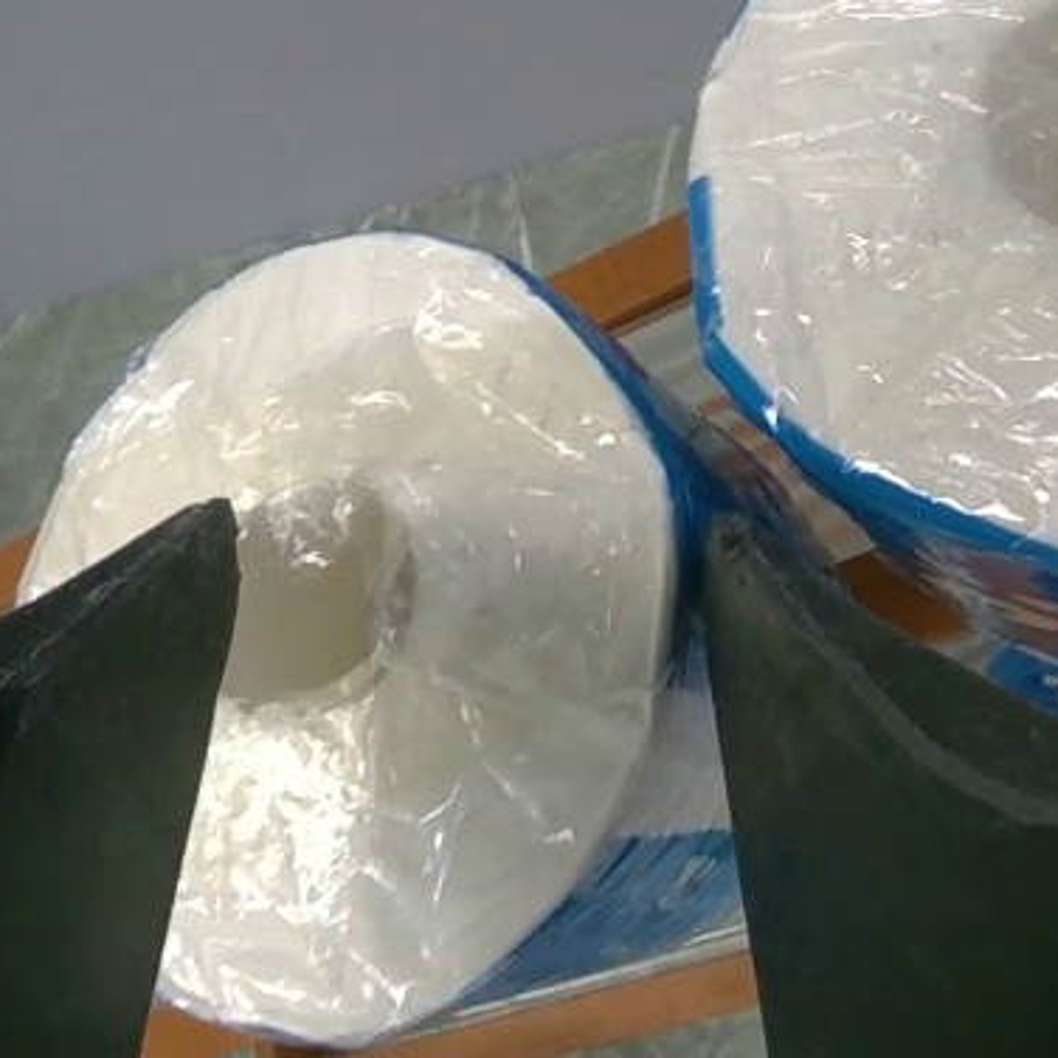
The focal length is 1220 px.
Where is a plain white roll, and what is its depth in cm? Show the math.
Position in the image: (375, 395)
Endpoints: (254, 267), (497, 960)
Apparent span = sqrt((497 - 254)^2 + (960 - 267)^2) = 734 px
Actual span: about 10.4 cm
Distance = focal length * actual span / apparent span = 1220 * 10.4 / 734 = 17.3 cm
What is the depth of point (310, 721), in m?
0.162
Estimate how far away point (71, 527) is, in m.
0.190
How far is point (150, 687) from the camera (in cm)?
11.6
